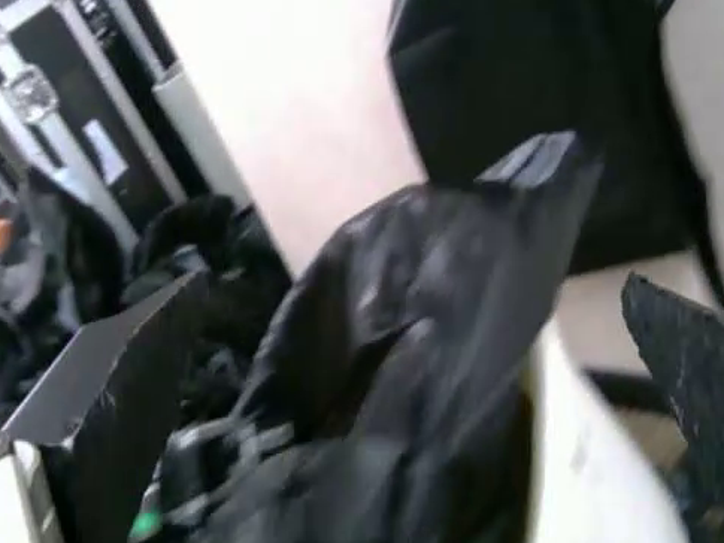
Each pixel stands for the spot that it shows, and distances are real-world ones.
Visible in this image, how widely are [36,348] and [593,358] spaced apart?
0.990 meters

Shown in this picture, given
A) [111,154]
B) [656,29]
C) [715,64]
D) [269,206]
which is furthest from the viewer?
[111,154]

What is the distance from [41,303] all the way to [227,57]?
1.849ft

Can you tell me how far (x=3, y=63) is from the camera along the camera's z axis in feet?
3.294

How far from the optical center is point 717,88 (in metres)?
0.400

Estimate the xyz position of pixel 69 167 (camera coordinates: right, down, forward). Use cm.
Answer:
(-65.6, -17.5, 108.1)

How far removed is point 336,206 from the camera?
0.764m

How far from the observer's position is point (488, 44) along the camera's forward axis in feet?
1.404

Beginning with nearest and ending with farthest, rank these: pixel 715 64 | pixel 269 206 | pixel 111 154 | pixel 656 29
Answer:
1. pixel 656 29
2. pixel 715 64
3. pixel 269 206
4. pixel 111 154

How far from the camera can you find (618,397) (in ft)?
2.100

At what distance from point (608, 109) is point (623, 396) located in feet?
1.098

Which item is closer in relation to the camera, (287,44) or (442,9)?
(442,9)

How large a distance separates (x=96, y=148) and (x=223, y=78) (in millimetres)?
535

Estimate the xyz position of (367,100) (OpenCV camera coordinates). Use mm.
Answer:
(7, -162, 613)

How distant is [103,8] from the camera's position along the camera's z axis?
54.89 inches

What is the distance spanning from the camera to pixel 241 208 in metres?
1.250

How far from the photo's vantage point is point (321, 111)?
672 millimetres

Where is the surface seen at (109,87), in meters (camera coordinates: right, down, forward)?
(-0.588, -0.322, 1.126)

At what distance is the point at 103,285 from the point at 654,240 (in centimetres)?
94.6

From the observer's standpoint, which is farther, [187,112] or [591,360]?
[187,112]

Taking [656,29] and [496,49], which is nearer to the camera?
[656,29]

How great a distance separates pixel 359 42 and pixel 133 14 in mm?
1089

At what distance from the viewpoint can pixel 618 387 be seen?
632 millimetres
